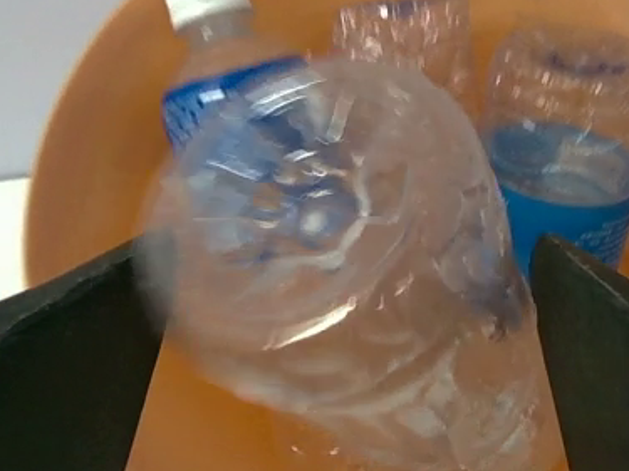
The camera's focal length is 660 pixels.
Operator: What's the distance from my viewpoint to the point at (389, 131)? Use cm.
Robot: Somewhere near 14.8 centimetres.
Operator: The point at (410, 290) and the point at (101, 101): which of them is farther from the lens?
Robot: The point at (101, 101) is the farther one.
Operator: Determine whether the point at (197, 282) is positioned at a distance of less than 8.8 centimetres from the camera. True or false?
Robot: false
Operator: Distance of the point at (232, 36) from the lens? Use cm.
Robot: I'd estimate 23.8 centimetres.
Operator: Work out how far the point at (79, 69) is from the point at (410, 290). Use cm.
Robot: Around 15.9 centimetres.
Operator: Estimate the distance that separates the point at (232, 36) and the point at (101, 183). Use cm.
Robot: Best guess: 7.4 centimetres.
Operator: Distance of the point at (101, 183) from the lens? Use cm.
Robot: Maybe 25.4 centimetres.
